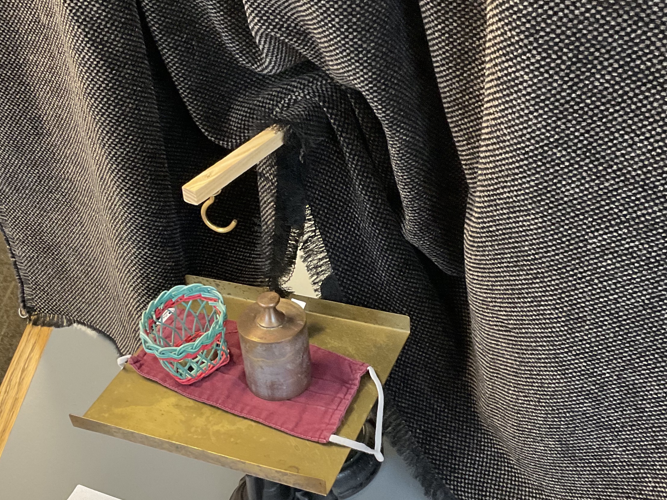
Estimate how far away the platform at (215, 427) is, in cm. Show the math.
Endpoints: (72, 416), (331, 489)
Actual size ~ 20.3 cm
Size in pixels = sqrt((331 - 72)**2 + (489 - 416)**2) = 269 px
Focal length ~ 1020 px
Depth = focal length * actual size / size in pixels = 1020 * 20.3 / 269 = 77.0 cm
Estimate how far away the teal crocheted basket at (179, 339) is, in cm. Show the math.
Endpoints: (184, 285), (184, 383)
Actual size ~ 7.4 cm
Size in pixels = 383 - 285 = 98 px
Depth = focal length * actual size / size in pixels = 1020 * 7.4 / 98 = 77.0 cm
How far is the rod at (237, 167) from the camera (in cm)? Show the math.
Endpoints: (183, 200), (286, 129)
Actual size ~ 9.4 cm
Size in pixels = sqrt((286 - 183)**2 + (200 - 129)**2) = 125 px
Depth = focal length * actual size / size in pixels = 1020 * 9.4 / 125 = 76.7 cm
